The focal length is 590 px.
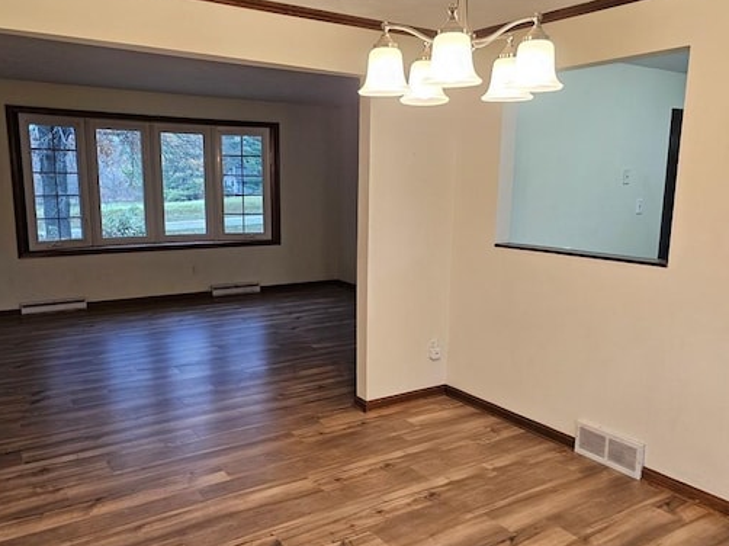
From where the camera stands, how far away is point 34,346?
5.06m

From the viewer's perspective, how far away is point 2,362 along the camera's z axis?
4.61 metres

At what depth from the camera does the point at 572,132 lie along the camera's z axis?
406 cm

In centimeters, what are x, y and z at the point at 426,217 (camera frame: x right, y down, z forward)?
(39, -36, 377)

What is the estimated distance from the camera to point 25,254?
6.22m

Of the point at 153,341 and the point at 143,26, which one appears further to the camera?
the point at 153,341

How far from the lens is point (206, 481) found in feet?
9.32

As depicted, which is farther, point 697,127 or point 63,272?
point 63,272

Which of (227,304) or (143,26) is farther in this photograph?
(227,304)

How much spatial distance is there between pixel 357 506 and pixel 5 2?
103 inches

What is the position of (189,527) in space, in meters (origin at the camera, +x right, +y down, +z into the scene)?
(-0.74, 1.07, 2.46)

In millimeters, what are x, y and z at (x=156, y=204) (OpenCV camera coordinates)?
(-2465, -814, 6933)

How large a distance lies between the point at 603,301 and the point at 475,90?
1.49 metres

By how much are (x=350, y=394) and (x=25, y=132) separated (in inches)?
180

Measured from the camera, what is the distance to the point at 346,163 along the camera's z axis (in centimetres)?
793

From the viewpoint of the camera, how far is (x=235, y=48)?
294 centimetres

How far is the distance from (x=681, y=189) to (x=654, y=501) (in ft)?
4.70

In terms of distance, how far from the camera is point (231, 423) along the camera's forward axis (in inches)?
138

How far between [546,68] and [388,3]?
59.5 inches

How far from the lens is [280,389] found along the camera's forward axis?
13.5 ft

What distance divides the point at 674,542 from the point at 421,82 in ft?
6.85

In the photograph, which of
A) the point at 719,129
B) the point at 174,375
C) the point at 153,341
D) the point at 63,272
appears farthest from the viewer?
the point at 63,272

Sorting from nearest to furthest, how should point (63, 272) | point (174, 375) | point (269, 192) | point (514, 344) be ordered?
point (514, 344)
point (174, 375)
point (63, 272)
point (269, 192)
